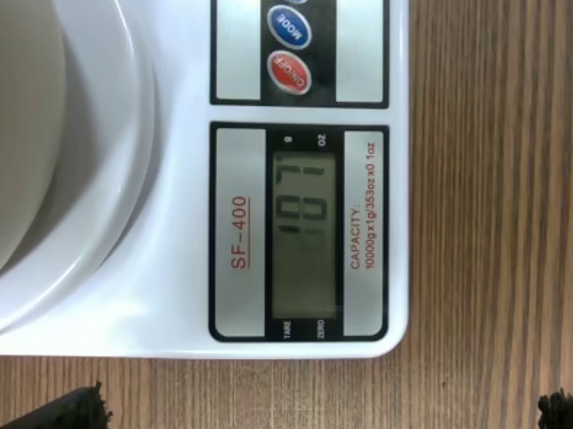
Q: Which is it in the photo: is the scale at pixel 214,247 up or down from the display? Return JSON.
A: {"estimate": "down"}
Q: is the display less than 4 cm across
Return JSON.
A: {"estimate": true}
Q: To get to the display in this view, which way must the scale at pixel 214,247 slide, left or right? Return JSON.
A: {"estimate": "right"}
